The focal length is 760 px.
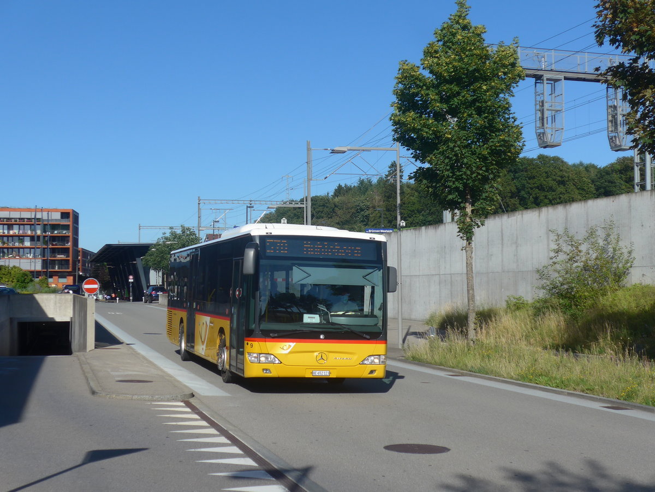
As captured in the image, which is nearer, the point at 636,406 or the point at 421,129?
the point at 636,406

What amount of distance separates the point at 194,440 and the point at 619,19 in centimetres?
1002

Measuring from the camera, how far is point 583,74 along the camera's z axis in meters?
34.8

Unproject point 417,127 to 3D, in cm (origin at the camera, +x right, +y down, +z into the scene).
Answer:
(243, -321, 2053)

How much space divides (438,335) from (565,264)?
475 centimetres

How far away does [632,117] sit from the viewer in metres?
13.0

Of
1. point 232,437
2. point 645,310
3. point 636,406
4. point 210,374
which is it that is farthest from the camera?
point 645,310

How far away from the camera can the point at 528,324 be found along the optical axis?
74.4 ft

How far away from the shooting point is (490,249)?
1209 inches

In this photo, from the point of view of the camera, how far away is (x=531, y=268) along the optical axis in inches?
1094

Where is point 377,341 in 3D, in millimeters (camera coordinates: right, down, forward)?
(888, 1685, 13367)

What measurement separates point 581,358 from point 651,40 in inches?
276

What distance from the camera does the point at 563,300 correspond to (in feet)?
75.9

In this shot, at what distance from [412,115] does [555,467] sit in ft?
47.1

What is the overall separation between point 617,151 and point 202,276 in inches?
775

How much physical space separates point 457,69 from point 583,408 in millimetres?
11096

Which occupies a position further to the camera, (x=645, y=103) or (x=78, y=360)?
(x=78, y=360)

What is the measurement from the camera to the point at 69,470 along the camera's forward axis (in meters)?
7.21

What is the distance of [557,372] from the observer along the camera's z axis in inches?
597

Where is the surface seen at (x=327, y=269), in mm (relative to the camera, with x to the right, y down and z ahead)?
(-5, 409, 13383)

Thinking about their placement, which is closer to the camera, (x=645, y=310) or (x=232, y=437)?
(x=232, y=437)

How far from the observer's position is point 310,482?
6770 mm

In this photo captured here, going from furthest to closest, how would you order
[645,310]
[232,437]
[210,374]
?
1. [645,310]
2. [210,374]
3. [232,437]
